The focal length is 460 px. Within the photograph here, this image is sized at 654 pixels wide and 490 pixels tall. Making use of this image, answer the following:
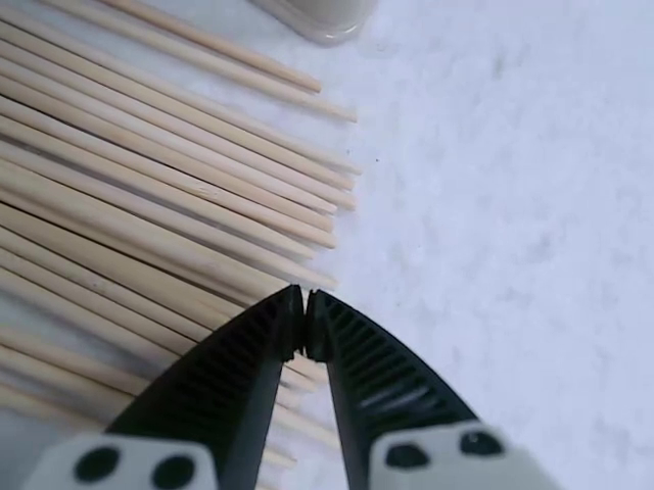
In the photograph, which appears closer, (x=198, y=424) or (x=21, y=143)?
(x=198, y=424)

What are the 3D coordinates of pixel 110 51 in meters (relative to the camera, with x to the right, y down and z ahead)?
(-0.093, -0.080, 0.190)

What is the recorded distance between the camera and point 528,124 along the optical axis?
0.775 feet

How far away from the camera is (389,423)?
0.085 m

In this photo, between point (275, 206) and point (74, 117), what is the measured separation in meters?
0.083

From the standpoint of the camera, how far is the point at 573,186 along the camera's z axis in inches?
9.25

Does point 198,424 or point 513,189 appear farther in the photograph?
point 513,189

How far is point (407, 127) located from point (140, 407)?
171mm

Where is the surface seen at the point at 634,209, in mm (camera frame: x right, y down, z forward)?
(156, -19, 242)

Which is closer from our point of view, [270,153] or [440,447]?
[440,447]

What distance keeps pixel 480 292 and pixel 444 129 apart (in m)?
0.080

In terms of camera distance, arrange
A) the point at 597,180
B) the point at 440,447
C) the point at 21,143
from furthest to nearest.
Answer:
the point at 597,180 → the point at 21,143 → the point at 440,447

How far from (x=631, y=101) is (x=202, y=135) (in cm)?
23.3

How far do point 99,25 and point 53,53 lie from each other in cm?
2.2

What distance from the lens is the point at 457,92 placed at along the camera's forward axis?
0.229m

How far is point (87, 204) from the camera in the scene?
17.0 cm

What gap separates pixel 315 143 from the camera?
7.94 inches

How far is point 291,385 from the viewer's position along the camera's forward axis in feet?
0.568

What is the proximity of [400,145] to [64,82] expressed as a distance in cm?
14.0

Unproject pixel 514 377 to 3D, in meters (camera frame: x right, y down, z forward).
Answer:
(0.079, 0.058, 0.204)

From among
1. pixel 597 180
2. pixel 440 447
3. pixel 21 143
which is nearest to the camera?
pixel 440 447

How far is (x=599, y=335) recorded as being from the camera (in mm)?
219

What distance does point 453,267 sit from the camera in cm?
20.7
